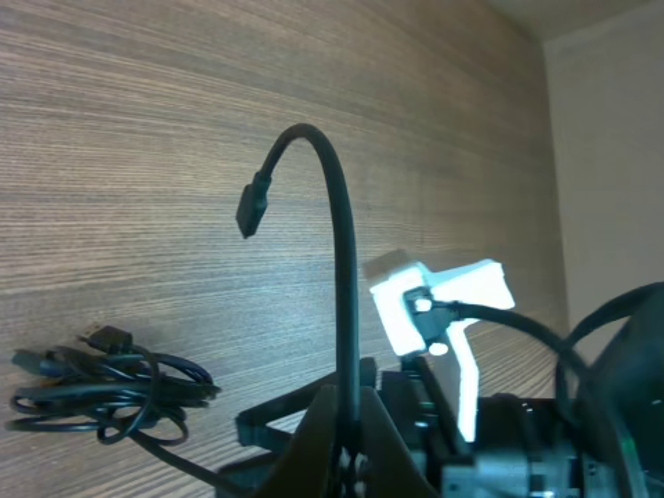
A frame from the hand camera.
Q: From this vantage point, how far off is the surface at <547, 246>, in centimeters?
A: 80.8 cm
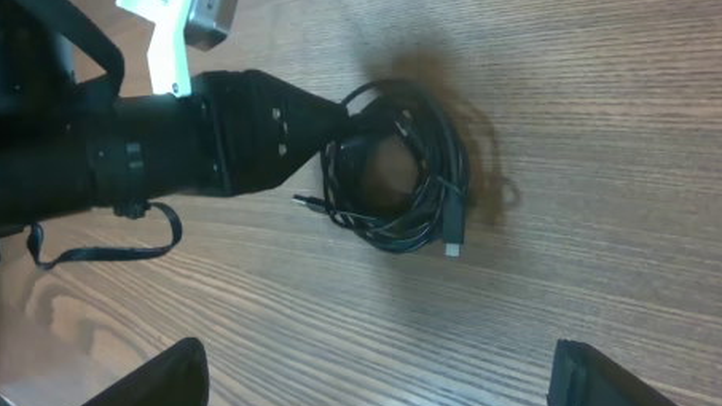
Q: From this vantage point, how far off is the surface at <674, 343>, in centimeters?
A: 23.0 cm
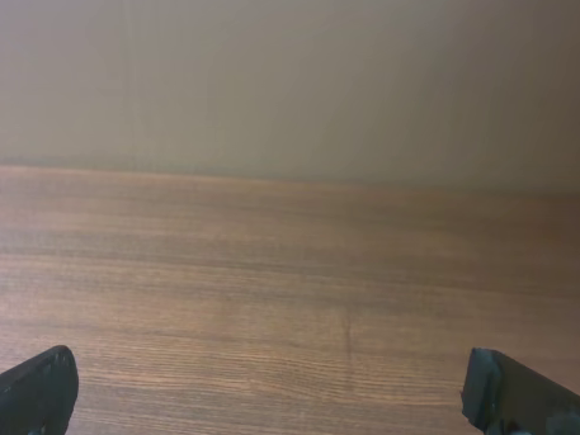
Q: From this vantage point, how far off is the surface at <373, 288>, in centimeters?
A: 40.4 cm
